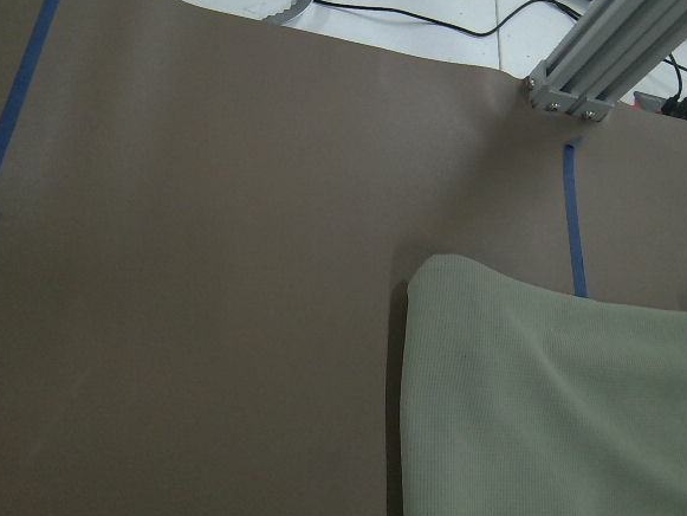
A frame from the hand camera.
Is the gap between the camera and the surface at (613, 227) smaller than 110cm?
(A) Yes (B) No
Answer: A
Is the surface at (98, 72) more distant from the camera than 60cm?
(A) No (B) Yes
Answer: A
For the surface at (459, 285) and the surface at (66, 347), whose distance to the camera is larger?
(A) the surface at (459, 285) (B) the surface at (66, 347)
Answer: A
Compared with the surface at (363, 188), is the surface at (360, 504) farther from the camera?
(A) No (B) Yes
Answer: A
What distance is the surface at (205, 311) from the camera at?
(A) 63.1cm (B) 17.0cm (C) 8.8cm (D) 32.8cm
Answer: D
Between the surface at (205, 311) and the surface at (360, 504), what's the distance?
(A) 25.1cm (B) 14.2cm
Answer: B
